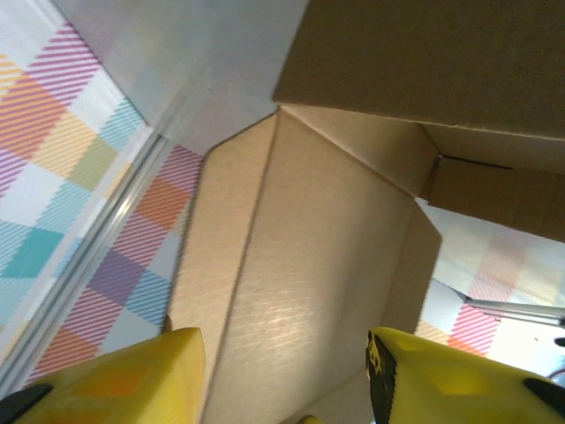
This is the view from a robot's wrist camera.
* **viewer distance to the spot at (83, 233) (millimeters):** 671
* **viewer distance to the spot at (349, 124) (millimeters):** 156
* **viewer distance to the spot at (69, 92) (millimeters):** 464
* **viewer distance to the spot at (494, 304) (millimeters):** 610
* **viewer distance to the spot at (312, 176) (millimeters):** 148
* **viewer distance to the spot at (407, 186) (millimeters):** 238
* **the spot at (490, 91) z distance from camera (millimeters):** 83
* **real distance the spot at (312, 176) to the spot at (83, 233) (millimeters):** 658
